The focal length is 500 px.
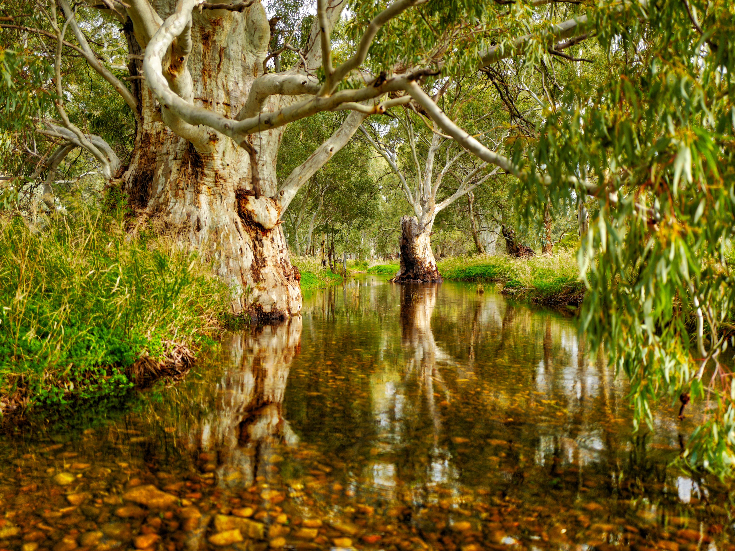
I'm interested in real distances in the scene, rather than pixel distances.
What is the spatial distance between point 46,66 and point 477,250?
28367 mm

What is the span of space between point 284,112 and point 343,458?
3074 mm

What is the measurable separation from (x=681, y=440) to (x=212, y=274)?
6990mm

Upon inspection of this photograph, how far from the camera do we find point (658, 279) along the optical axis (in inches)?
84.1

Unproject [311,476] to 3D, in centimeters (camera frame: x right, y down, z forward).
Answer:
(-33, 119, 294)

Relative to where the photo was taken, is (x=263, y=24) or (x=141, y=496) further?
(x=263, y=24)

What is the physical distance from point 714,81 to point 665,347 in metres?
1.61

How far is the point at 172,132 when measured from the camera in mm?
8939

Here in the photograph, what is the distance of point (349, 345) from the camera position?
7322 mm

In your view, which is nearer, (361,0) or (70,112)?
(361,0)

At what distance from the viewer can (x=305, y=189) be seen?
27028mm

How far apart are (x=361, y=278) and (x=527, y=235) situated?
10674 mm

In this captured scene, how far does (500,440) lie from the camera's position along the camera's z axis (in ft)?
11.5

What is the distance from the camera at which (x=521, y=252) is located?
25133 millimetres

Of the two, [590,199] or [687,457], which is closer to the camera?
[687,457]

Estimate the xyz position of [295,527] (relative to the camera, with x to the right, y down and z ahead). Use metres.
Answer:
(-0.35, 1.22, 2.40)

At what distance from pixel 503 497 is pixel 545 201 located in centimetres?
166

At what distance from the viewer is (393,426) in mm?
3838

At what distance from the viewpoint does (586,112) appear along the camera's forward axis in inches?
122

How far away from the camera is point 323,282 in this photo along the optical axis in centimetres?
2406

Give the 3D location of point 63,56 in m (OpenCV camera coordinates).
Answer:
(-6.79, -4.88, 11.01)

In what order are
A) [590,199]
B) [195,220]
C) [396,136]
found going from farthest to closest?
[396,136], [195,220], [590,199]

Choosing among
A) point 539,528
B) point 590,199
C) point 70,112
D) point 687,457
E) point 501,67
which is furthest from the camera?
point 70,112
